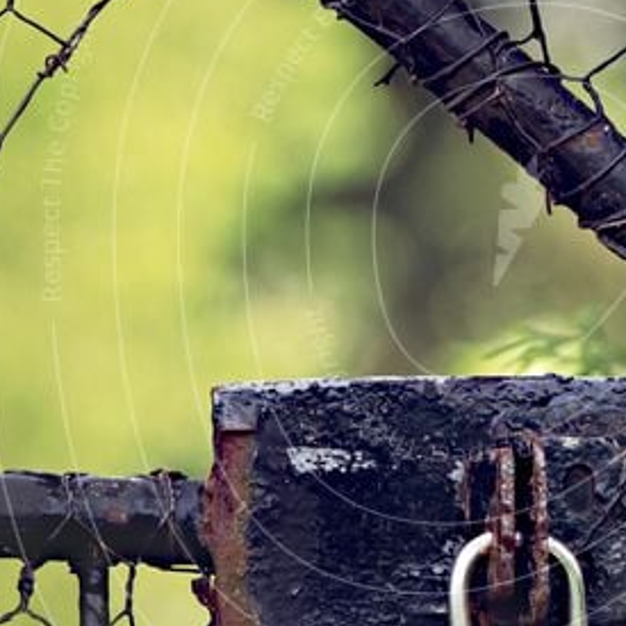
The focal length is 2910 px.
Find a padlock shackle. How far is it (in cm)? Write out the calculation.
Pixel: (467, 570)
Endpoints: (447, 590), (586, 588)
Size in pixels = √((586 − 447)² + (590 − 588)²) = 139 px
True size ≈ 3.4 cm
Distance from the camera = focal length × true size / size in pixels = 2910 × 3.4 / 139 = 71.2 cm
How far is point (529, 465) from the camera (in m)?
0.719
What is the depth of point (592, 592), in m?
0.738
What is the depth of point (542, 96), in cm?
75.2
